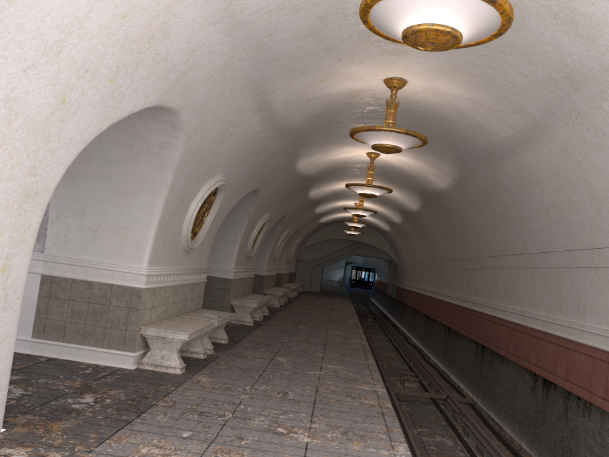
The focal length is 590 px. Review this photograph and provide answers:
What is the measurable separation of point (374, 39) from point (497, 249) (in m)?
6.63

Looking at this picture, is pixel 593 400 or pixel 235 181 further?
pixel 235 181

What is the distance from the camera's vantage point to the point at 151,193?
7.07 m

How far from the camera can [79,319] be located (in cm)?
716

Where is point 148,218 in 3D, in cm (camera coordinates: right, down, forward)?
(-189, -12, 716)

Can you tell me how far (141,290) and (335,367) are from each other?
11.3 feet

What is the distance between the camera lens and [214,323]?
882 centimetres

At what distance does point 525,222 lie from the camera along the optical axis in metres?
9.48

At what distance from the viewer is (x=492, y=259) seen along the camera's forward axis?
12.2 metres

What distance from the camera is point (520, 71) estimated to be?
6098 mm

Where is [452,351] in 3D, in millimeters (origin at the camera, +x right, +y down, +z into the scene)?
(4054, 3378, 16160)

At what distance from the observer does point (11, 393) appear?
5.38m

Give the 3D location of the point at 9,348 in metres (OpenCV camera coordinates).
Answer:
(-2.16, 0.88, 4.32)

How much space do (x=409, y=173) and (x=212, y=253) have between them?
4.83 meters

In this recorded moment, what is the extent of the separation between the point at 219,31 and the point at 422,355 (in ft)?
53.1

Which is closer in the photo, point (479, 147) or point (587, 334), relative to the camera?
point (587, 334)

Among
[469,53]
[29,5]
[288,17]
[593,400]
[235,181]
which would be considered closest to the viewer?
[29,5]

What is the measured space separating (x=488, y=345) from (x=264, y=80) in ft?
26.6

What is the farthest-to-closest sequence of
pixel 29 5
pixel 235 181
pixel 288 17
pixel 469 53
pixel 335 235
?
pixel 335 235 → pixel 235 181 → pixel 469 53 → pixel 288 17 → pixel 29 5

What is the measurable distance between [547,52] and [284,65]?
2675 mm

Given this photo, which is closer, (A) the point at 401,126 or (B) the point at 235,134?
(B) the point at 235,134

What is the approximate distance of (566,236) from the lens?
8.07 meters

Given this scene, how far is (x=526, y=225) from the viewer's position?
951cm
